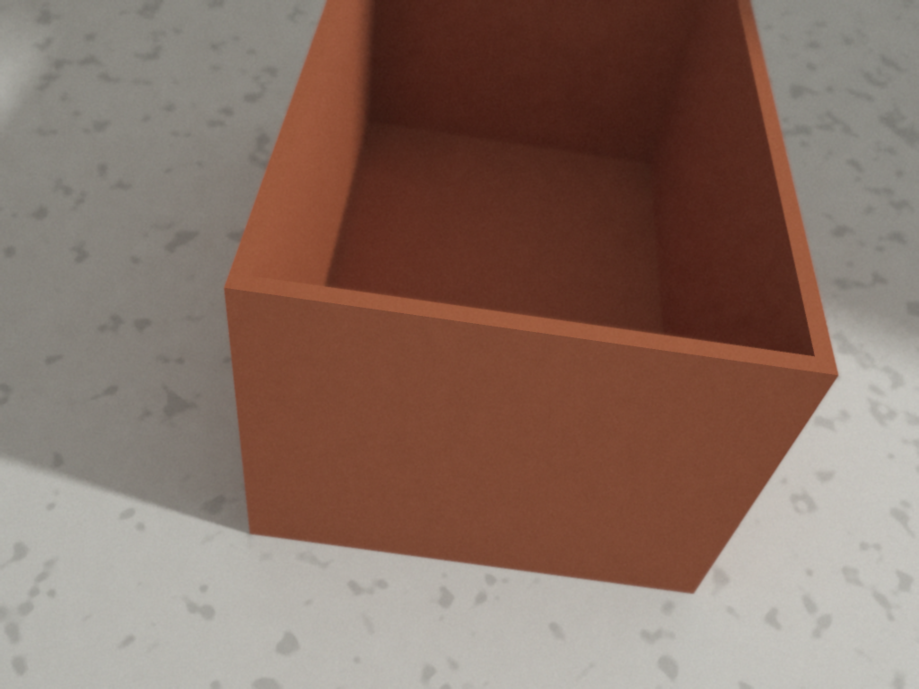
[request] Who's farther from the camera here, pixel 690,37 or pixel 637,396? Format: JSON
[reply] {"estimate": "pixel 690,37"}
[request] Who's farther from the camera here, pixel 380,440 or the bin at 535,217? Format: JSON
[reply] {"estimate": "bin at 535,217"}
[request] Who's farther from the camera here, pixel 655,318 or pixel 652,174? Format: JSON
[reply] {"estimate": "pixel 652,174"}
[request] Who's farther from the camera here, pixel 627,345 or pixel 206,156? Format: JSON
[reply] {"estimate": "pixel 206,156"}
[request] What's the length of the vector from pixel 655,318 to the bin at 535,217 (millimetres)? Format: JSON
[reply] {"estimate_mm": 52}
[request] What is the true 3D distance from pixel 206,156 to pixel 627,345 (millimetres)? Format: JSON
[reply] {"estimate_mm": 190}
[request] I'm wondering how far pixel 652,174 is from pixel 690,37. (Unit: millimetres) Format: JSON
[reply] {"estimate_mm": 47}
